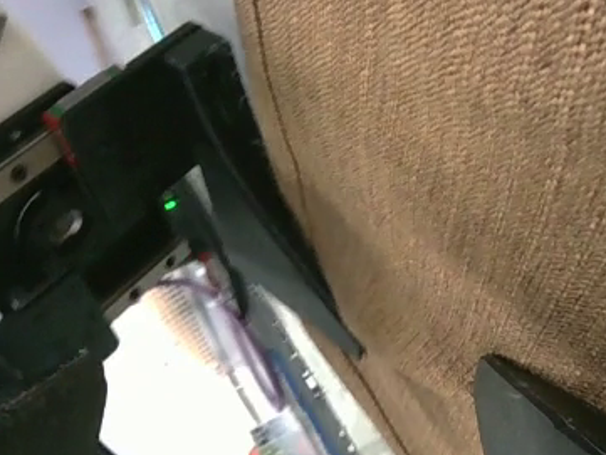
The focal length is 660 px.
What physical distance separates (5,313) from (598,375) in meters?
0.185

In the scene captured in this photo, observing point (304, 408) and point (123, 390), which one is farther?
point (123, 390)

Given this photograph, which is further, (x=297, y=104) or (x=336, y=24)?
(x=297, y=104)

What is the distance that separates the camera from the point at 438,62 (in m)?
0.116

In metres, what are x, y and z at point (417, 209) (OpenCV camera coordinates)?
(0.026, -0.004, 0.148)

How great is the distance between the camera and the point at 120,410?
2.743 m

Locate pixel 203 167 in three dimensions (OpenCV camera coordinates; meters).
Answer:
(-0.035, -0.021, 0.239)

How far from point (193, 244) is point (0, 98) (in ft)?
1.112

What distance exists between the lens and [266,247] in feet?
0.793

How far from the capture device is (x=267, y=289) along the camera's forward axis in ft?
0.870

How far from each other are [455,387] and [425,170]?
66mm

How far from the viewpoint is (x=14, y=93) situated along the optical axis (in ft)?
0.642

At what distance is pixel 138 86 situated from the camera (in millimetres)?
215

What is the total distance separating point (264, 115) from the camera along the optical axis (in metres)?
0.210

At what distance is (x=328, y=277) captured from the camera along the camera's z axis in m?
0.239

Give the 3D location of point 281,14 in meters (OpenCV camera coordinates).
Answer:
(-0.005, -0.051, 0.163)

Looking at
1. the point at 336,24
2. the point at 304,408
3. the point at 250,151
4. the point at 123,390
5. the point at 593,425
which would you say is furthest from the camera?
the point at 123,390

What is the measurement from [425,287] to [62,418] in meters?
0.088

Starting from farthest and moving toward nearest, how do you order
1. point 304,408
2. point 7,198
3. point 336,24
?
point 304,408
point 7,198
point 336,24

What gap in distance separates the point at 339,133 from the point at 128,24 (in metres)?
0.344

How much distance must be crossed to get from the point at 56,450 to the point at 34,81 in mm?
120

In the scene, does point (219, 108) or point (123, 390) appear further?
point (123, 390)

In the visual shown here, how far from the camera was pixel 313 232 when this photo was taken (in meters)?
0.228
